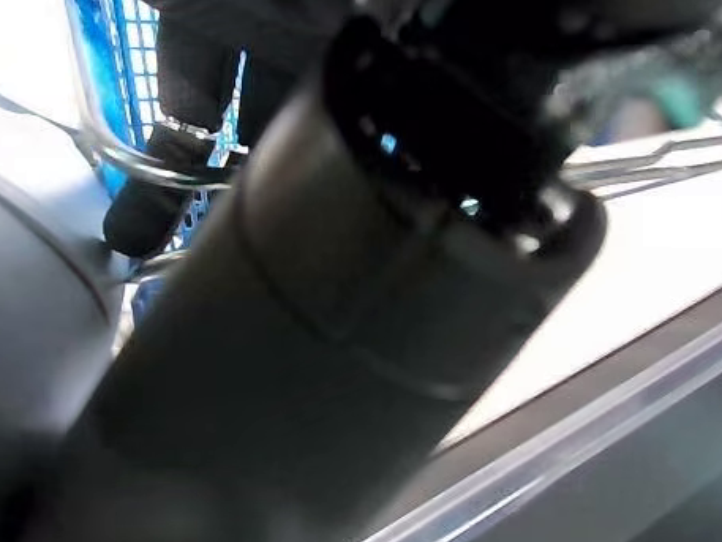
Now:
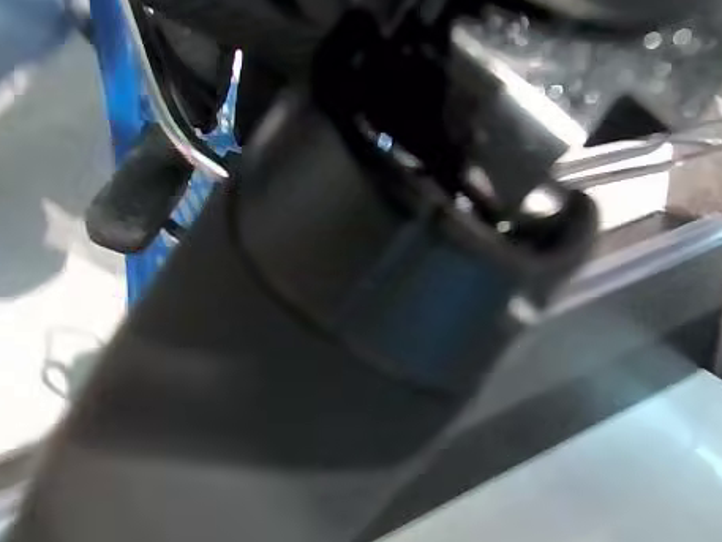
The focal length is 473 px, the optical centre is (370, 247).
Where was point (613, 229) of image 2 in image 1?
[702, 300]
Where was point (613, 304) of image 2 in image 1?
out of view
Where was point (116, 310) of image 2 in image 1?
hidden
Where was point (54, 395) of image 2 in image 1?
out of view
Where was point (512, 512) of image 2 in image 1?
out of view
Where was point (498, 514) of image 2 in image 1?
out of view
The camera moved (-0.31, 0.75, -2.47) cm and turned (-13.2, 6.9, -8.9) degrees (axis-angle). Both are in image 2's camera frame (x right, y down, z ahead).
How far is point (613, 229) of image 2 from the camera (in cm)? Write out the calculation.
Match in image 1: (702, 300)
Lens distortion: small
Corrected for the turn = (702, 300) rotated by (13.2, -6.9, 8.9) degrees = (618, 234)
Disparity in x = 618 - 613 = 5 px, too small to triangulate
Depth by eye ~ 82.8 cm
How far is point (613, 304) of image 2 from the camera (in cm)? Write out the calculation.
Match in image 1: out of view, so can't triangulate
Depth by eye ~ 67.9 cm
